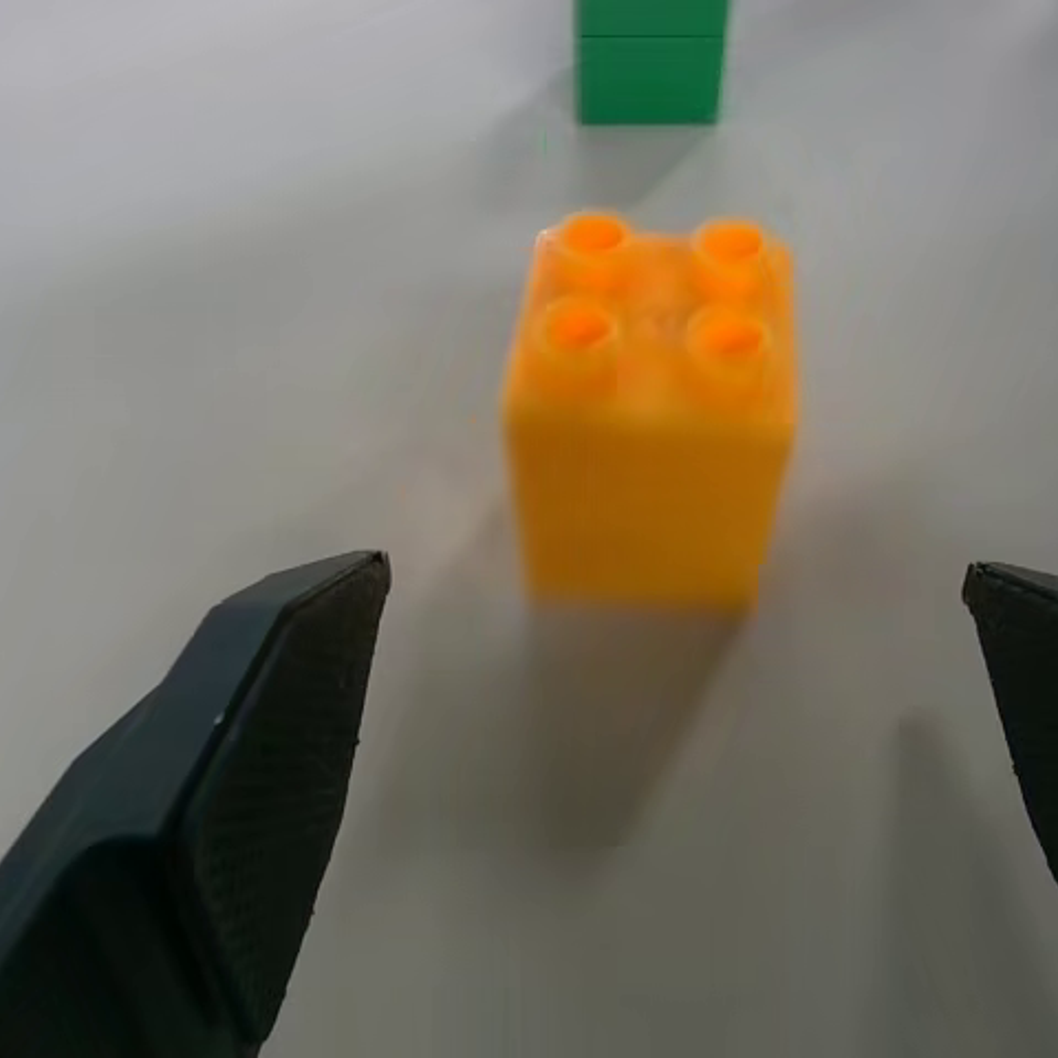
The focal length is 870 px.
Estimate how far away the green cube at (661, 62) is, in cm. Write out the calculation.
Physical size ~ 3.2 cm
Edge pixels: (576, 62), (721, 62)
Size in pixels = 721 - 576 = 145 px
Distance from the camera = focal length * physical size / size in pixels = 870 * 3.2 / 145 = 19.2 cm
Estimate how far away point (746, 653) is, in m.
0.116
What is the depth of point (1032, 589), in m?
0.089
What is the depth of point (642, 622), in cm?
12.0
